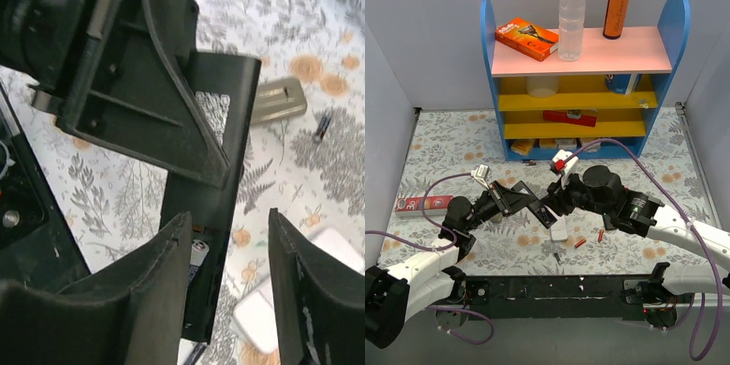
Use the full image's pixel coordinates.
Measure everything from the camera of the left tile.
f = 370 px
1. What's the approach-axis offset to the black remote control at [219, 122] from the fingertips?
I'd say 2.2 inches.
